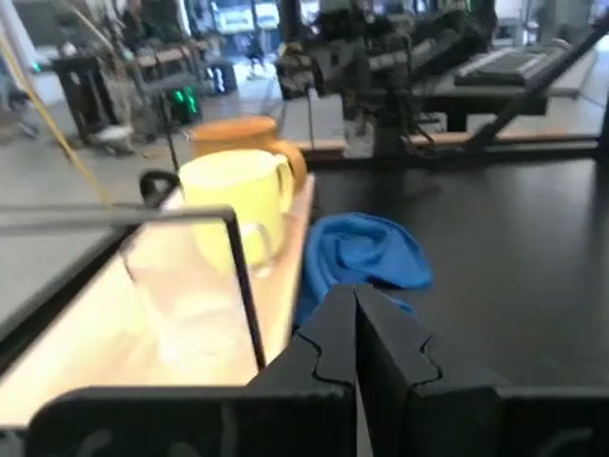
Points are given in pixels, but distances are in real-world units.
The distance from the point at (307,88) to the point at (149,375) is 0.423 m.
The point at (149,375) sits 0.276 m from the camera.
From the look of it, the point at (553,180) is 0.578 m from the camera.
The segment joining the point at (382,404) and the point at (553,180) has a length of 0.618 m.
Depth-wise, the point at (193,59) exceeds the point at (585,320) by 3.830 m.
